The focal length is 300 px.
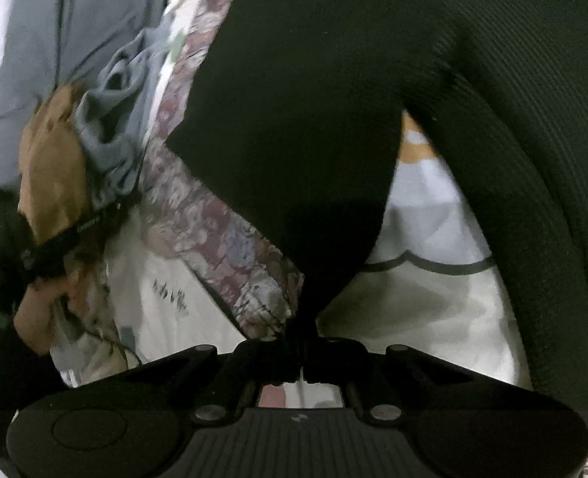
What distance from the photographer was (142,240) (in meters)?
0.350

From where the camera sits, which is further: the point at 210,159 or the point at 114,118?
the point at 114,118

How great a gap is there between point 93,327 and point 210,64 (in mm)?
431

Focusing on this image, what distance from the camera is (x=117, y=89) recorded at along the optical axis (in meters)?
0.366

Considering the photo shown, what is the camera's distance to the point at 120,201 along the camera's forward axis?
16.03 inches

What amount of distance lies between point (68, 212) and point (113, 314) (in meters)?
0.188

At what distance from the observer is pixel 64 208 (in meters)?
0.332

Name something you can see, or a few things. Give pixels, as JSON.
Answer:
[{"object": "black ribbed panel", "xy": [324, 124]}, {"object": "printed strip", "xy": [224, 232]}]

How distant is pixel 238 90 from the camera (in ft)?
0.686

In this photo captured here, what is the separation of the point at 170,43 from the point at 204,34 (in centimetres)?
12.5

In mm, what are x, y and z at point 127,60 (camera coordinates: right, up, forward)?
(-277, 302, 373)

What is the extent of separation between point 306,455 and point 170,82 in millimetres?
416

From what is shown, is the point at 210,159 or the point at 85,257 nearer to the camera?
the point at 210,159

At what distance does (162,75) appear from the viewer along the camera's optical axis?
0.363 m

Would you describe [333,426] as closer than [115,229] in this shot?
Yes

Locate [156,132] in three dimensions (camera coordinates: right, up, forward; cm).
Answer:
(-17.4, 13.7, 33.3)

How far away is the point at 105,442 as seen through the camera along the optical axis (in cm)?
3.8

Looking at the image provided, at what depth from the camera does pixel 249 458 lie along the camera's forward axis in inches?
1.64
